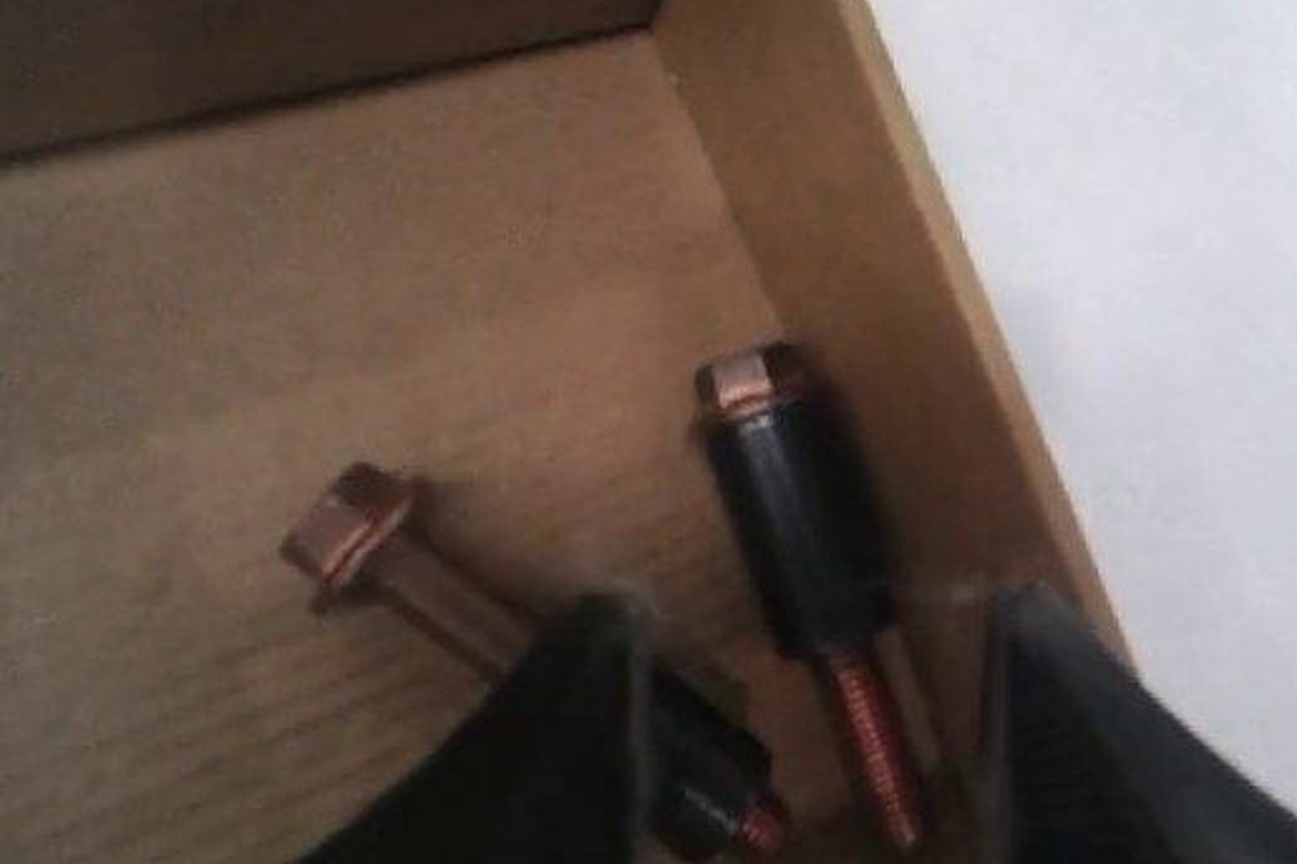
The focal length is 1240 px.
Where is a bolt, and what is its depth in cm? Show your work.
Location: (792, 477)
Opposite edges: (747, 353), (923, 841)
Span in pixels = √((923 − 747)² + (841 − 353)²) = 519 px
Actual span ≈ 7.3 cm
Distance from the camera = focal length × actual span / span in pixels = 1240 × 7.3 / 519 = 17.4 cm
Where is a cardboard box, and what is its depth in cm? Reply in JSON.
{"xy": [406, 167], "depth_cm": 19.0}
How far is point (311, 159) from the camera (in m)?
0.185
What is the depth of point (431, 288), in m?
0.188
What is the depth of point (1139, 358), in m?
0.234
